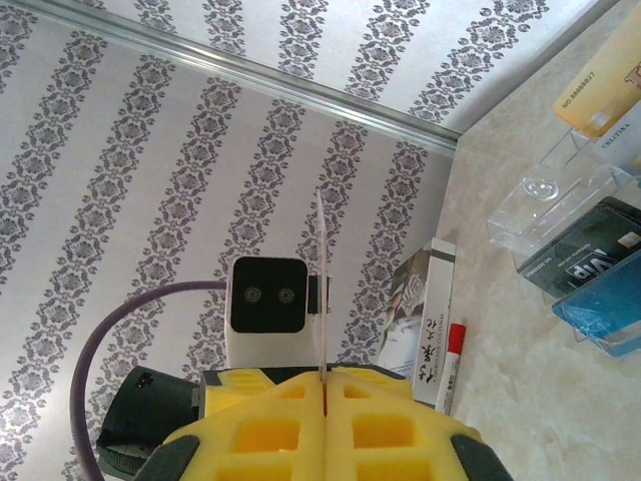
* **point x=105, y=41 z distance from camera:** 765 mm
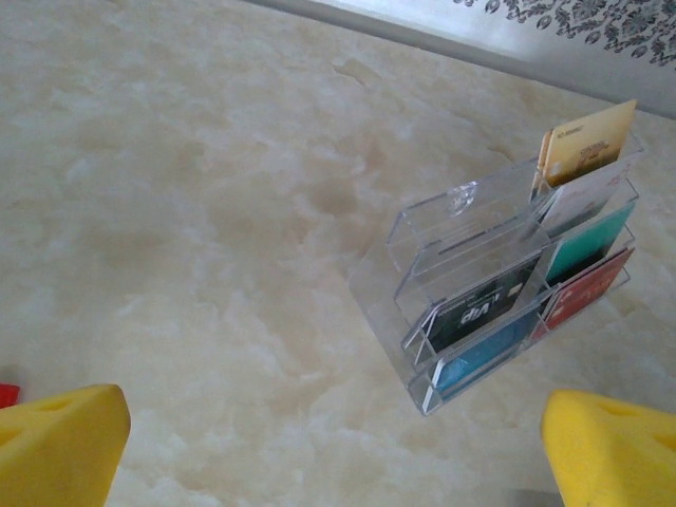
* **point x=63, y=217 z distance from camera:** 262 mm
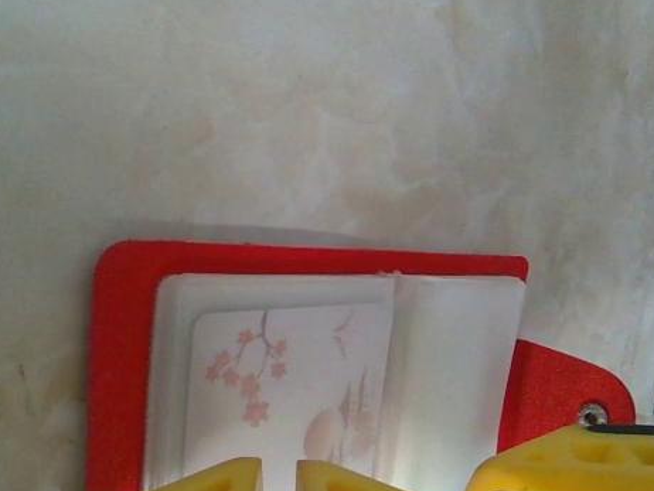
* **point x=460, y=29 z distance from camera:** 161 mm
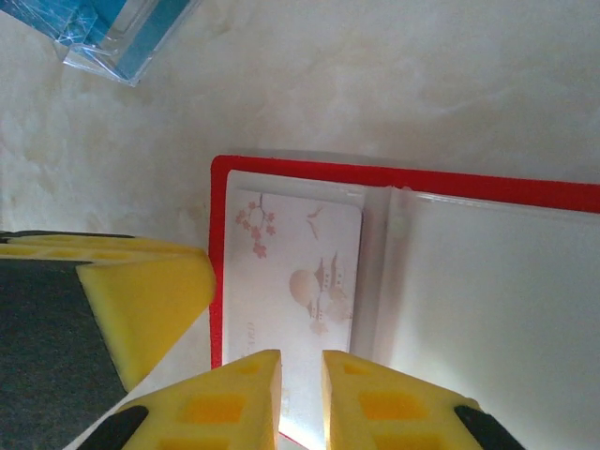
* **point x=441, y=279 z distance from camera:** 100 mm
